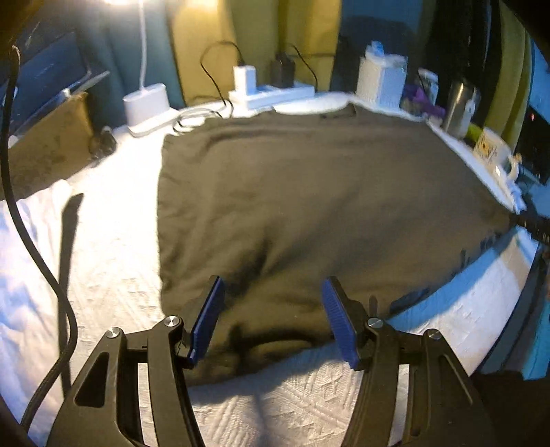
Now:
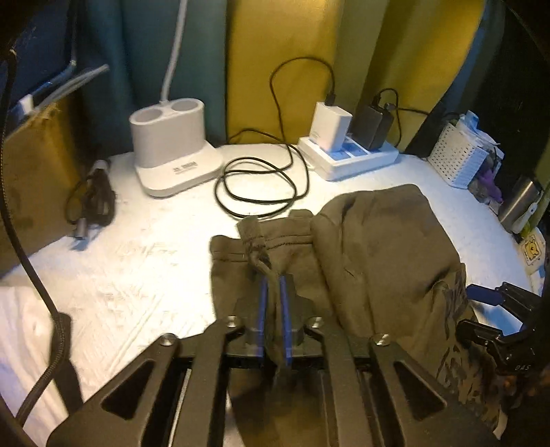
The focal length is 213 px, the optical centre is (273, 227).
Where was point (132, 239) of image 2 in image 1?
[125, 154]
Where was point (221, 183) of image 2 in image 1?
[177, 123]
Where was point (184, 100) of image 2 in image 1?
[153, 85]
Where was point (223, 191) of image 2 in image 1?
[178, 125]
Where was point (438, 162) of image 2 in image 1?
[362, 91]
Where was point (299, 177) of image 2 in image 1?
[227, 112]
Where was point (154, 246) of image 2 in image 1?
[137, 153]
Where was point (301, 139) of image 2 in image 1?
[229, 92]
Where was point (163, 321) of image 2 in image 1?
[135, 176]
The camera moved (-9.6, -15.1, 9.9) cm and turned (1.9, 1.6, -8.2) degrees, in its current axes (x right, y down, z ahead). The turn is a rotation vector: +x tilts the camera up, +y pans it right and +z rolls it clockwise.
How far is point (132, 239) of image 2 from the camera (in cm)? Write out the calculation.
Same point in image 1: (125, 154)
Lens distortion: too large to triangulate
Estimated depth: about 16.0 cm
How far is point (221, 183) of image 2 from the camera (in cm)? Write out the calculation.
Same point in image 1: (177, 123)
Lens distortion: too large to triangulate
Estimated depth: about 22.3 cm
